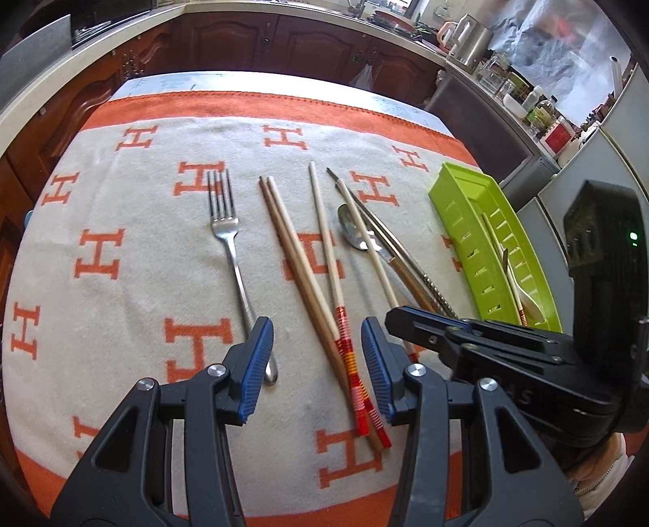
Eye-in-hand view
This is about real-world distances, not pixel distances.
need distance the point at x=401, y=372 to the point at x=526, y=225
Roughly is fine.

around 78 centimetres

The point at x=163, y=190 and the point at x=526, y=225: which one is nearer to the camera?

the point at x=163, y=190

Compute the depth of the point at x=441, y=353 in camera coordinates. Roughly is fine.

around 11 centimetres

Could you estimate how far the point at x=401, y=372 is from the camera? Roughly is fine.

around 8 centimetres

